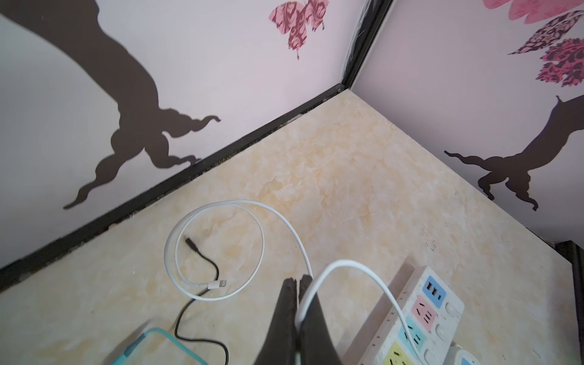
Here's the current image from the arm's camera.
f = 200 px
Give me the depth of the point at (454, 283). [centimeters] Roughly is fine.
39
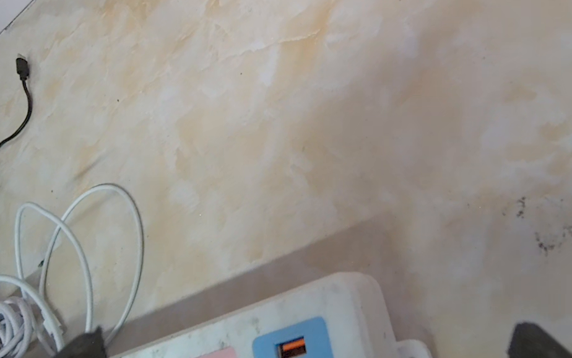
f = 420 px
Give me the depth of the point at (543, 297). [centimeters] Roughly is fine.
15
